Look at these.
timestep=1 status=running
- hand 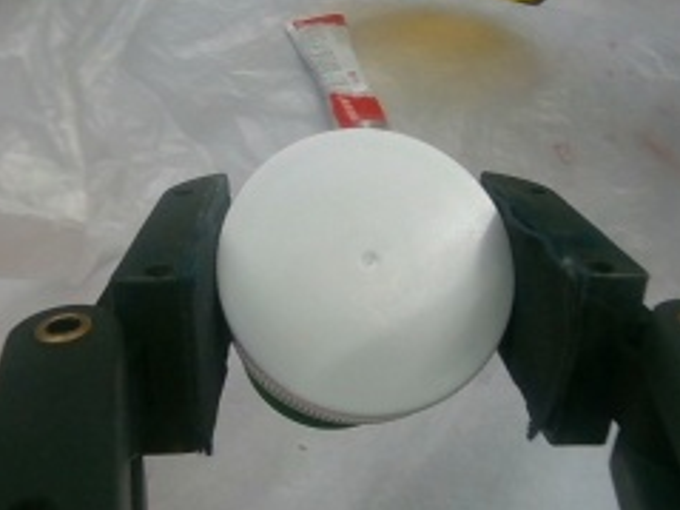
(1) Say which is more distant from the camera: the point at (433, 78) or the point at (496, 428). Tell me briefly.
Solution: The point at (433, 78), it's more distant.
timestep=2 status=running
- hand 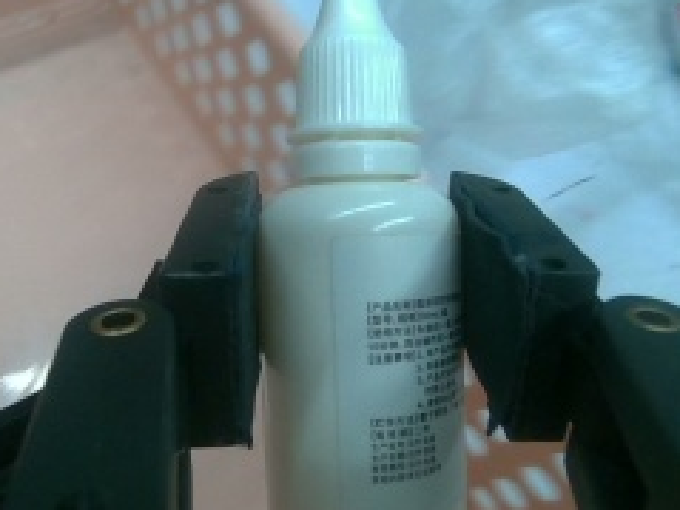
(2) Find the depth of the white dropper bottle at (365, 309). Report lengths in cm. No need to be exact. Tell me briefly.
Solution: The camera is 8 cm from the white dropper bottle at (365, 309).
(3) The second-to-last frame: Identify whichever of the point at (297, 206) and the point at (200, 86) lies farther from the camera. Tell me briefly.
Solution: the point at (200, 86)
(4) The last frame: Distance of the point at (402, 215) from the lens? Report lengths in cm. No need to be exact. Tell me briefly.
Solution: I'd estimate 8 cm.
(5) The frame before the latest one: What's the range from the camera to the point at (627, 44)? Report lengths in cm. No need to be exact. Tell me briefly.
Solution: It's roughly 35 cm from the lens.
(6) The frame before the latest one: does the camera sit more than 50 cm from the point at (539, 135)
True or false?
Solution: false
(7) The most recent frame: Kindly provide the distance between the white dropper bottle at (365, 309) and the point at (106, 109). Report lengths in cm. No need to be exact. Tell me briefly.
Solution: My estimate is 18 cm.
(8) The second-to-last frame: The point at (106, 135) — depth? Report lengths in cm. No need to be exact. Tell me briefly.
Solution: Depth: 28 cm.
